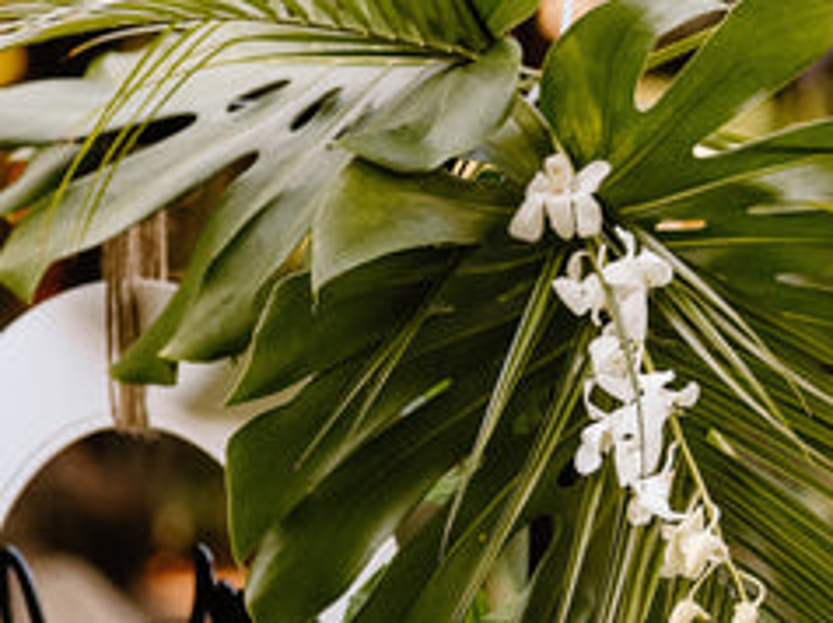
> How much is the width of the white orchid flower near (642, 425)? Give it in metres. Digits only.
0.05
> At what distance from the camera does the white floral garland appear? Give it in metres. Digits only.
1.32
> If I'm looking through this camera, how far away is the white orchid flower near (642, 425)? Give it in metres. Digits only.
1.32
